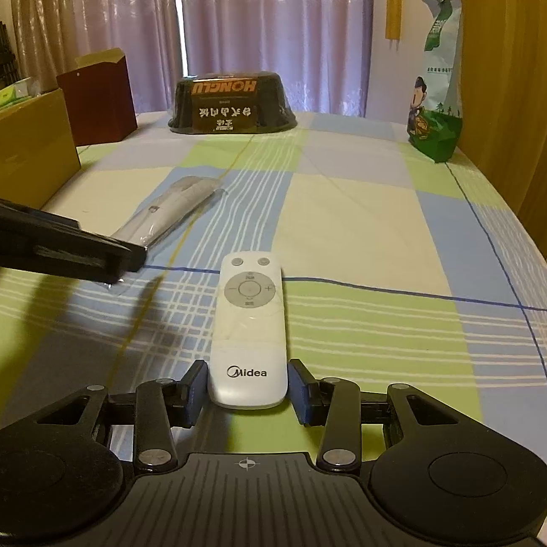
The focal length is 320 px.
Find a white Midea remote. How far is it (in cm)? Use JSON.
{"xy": [248, 333], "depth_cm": 15.2}
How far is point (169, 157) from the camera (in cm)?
38.7
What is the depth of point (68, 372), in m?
0.173
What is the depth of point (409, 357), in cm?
17.2
